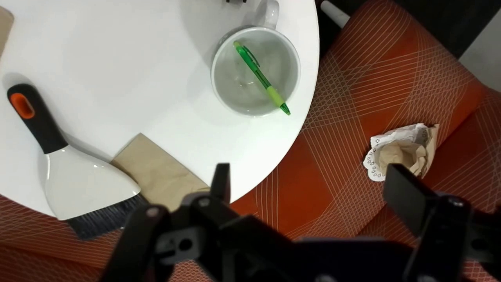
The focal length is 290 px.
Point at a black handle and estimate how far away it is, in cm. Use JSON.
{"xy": [23, 95], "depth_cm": 41.0}
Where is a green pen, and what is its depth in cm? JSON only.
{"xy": [244, 52], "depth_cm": 41.4}
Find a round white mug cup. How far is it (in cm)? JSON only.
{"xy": [237, 86], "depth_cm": 46.0}
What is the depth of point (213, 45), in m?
0.436
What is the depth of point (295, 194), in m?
1.046
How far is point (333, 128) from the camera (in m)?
0.942
